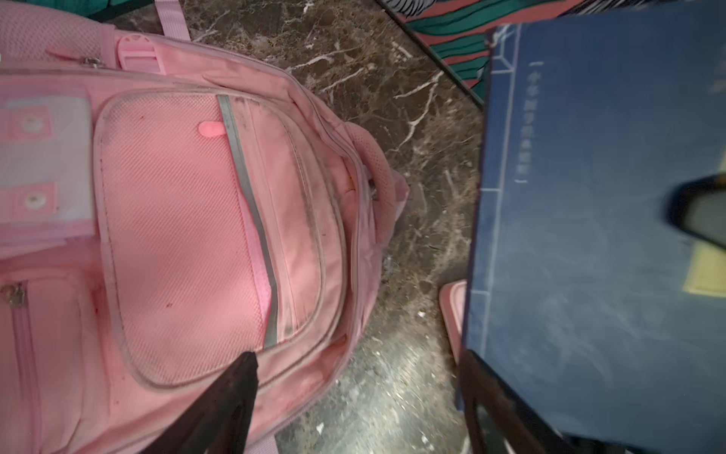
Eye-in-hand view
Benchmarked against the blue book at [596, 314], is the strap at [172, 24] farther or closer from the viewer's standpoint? farther
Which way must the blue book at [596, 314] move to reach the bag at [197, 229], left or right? left
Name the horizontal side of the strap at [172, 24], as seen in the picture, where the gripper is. right
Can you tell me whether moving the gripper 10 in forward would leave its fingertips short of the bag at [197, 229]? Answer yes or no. no
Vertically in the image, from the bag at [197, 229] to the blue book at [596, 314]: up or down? down
